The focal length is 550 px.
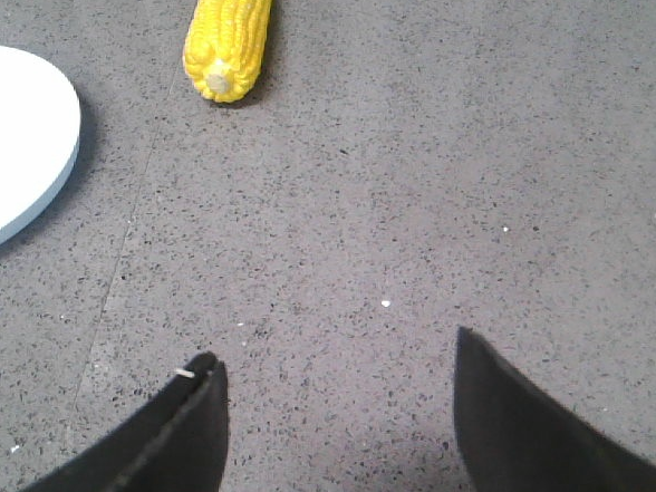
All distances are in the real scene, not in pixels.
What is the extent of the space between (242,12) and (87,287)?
0.655 feet

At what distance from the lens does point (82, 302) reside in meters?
0.29

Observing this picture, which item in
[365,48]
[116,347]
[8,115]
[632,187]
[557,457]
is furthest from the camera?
[365,48]

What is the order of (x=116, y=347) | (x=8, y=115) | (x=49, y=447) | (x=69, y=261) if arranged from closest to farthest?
(x=49, y=447)
(x=116, y=347)
(x=69, y=261)
(x=8, y=115)

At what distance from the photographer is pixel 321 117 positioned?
14.54 inches

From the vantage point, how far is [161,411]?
8.9 centimetres

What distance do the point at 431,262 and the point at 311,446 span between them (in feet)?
0.39

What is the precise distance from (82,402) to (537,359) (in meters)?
0.22

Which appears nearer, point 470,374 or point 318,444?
point 470,374

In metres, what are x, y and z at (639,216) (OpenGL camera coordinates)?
(0.184, 0.017, -0.325)

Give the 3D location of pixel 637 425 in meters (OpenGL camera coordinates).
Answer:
(0.145, -0.084, -0.259)

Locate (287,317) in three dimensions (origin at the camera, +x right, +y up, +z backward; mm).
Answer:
(-21, -37, -288)

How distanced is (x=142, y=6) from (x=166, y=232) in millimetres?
224

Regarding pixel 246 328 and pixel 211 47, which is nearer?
pixel 246 328

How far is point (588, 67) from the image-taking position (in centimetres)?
39.8

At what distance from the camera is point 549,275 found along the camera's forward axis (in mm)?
303

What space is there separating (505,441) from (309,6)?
1.365 feet

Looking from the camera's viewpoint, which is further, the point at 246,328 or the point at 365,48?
the point at 365,48

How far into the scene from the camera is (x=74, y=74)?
1.287 ft

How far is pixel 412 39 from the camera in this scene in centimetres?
41.5

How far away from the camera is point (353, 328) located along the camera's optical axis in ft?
0.93

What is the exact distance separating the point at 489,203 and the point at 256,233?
140 mm

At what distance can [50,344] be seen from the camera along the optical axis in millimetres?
280
